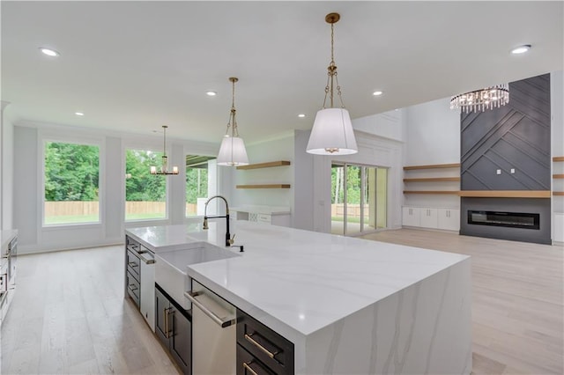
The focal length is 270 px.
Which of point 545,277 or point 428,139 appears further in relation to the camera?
point 428,139

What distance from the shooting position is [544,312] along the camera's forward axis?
289 centimetres

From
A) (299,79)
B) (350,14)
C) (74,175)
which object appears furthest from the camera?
(74,175)

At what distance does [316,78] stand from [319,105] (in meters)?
1.07

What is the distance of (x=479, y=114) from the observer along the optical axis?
7.36 metres

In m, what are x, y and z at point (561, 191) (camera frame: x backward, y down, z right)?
(-6.27, 0.09, 6.46)

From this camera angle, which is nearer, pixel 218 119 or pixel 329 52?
pixel 329 52

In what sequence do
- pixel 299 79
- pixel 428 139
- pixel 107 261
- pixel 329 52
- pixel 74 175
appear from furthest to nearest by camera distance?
pixel 428 139, pixel 74 175, pixel 107 261, pixel 299 79, pixel 329 52

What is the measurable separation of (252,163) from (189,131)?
77.2 inches

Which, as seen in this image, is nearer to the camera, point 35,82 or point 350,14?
point 350,14

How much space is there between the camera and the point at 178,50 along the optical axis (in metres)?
2.59

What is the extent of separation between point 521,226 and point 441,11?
23.1 feet

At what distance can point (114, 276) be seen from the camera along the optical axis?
404cm

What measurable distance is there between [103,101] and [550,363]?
583cm

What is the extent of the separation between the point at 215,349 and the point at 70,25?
2.64 m

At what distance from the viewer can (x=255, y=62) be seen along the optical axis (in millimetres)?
2836

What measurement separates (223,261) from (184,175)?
240 inches

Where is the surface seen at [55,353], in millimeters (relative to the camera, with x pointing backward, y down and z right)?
(-2193, 1342, -1833)

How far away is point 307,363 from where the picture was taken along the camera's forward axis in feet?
2.92

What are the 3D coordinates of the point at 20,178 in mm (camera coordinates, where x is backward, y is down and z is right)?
(-5344, -182, -5141)

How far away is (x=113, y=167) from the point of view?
6340mm

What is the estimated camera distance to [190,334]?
1698 mm

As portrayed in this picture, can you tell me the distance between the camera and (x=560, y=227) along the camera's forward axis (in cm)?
616
